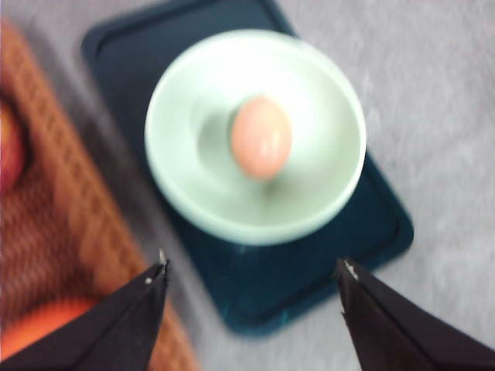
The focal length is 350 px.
### Pick the egg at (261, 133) as your reference: is the red apple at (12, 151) to the left or to the right in the frame?
left

### For grasp planning: is the width of the egg less than 7cm?
yes

